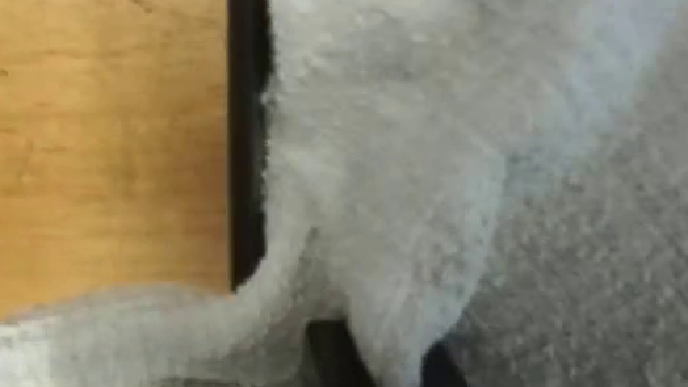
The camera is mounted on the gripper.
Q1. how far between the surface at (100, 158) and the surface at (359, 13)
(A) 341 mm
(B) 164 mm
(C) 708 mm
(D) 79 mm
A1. (B)

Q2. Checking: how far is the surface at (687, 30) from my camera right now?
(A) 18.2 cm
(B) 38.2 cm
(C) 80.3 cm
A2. (A)

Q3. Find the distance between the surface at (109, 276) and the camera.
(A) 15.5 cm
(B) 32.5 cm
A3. (B)

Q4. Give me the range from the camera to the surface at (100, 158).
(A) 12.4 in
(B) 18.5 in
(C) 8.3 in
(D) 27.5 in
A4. (A)

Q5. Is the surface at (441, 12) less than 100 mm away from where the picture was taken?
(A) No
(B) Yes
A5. (A)

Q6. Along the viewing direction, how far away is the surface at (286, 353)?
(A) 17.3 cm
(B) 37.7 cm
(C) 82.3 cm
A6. (A)

